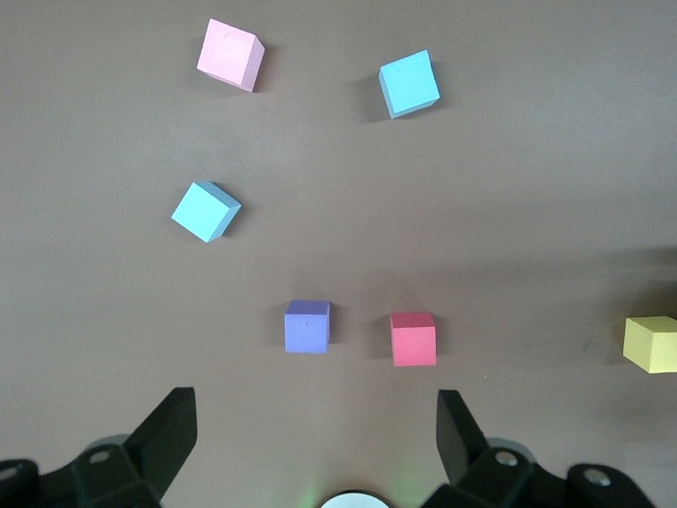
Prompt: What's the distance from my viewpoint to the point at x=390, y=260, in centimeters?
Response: Maybe 62.2 centimeters.

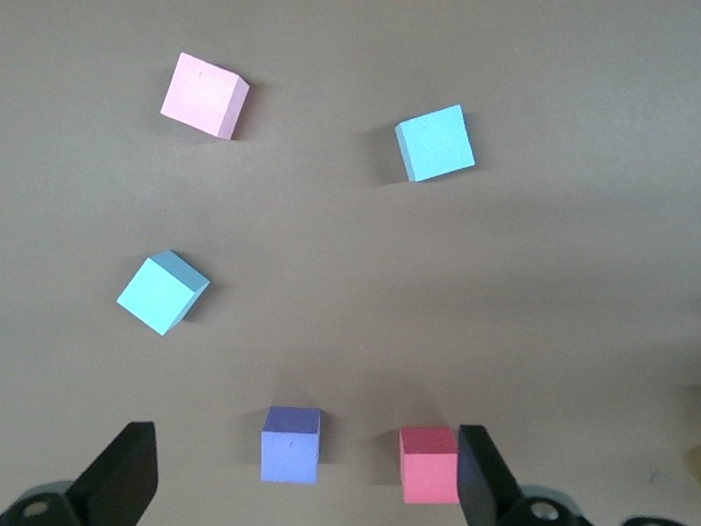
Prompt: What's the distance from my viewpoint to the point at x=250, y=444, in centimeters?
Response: Maybe 61.7 centimeters.

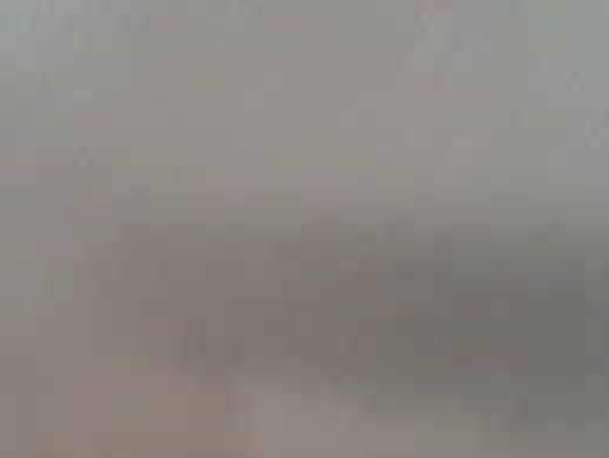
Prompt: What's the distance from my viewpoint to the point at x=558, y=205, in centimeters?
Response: Maybe 16.9 centimeters.

